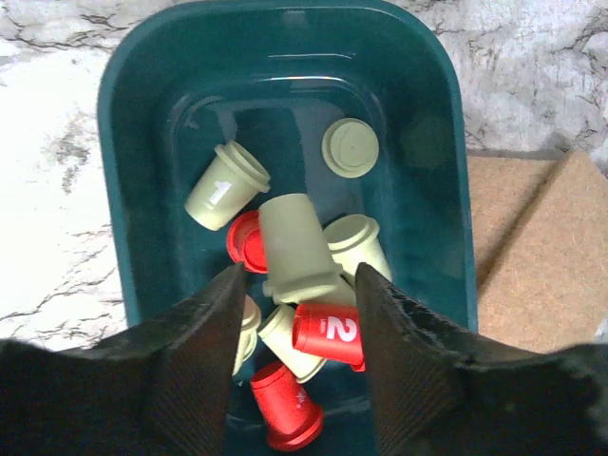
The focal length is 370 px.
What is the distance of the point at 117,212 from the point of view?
6.12 inches

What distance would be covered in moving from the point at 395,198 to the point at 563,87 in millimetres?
151

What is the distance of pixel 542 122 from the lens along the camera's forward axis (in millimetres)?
260

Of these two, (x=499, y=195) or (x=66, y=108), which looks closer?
(x=66, y=108)

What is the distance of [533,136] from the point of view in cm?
25.9

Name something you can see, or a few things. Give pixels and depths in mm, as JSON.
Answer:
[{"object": "pale green capsule", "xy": [296, 249], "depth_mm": 147}, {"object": "dark teal storage basket", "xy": [143, 133], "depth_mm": 187}]

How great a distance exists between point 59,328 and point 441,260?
0.730ft

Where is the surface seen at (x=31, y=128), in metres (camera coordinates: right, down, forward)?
(-0.154, -0.057, 0.207)

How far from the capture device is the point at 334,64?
0.698 ft

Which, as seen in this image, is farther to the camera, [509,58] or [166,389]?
[509,58]

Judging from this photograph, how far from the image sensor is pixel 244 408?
0.24 meters

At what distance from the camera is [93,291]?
219 millimetres

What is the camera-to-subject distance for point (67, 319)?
0.22 m

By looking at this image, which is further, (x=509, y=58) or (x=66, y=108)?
(x=509, y=58)

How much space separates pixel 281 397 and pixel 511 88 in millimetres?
251

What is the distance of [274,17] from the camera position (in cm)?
16.5

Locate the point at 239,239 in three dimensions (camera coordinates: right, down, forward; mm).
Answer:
(-35, 5, 197)

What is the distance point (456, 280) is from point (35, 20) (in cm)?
26.7
